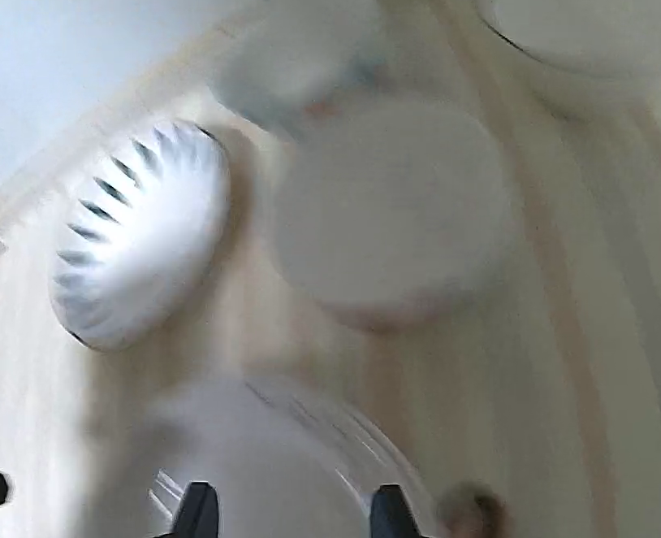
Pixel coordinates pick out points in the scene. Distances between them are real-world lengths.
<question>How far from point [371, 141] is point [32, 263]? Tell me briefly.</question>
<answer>The distance from point [32, 263] to point [371, 141] is 37.0 cm.</answer>
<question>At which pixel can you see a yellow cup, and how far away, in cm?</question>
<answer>I'd need a view that shows the yellow cup, and this one doesn't.</answer>
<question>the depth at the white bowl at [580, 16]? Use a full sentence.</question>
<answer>From the viewpoint of this photo, the white bowl at [580, 16] is 19.9 cm away.</answer>
